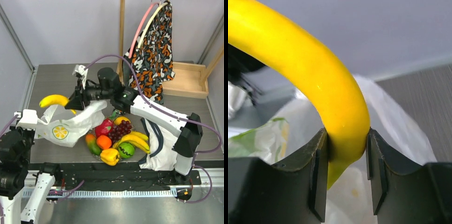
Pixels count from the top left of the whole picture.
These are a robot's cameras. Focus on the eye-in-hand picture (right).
Give the depth of the point at (x=409, y=79) relative to the camera.
1. 54.4 centimetres
2. 34.0 centimetres
3. 87.1 centimetres
4. 139.5 centimetres
Answer: 1
Give the depth of the point at (x=348, y=108) relative to the camera.
1. 11.6 centimetres
2. 31.5 centimetres
3. 19.1 centimetres
Answer: 1
Give the depth of the fruit at (x=316, y=84) relative to the camera.
1. 11.1 centimetres
2. 5.6 centimetres
Answer: 1
Give the depth of the point at (x=397, y=95) relative to the camera.
1. 53.0 centimetres
2. 83.8 centimetres
3. 132.4 centimetres
4. 33.5 centimetres
Answer: 1
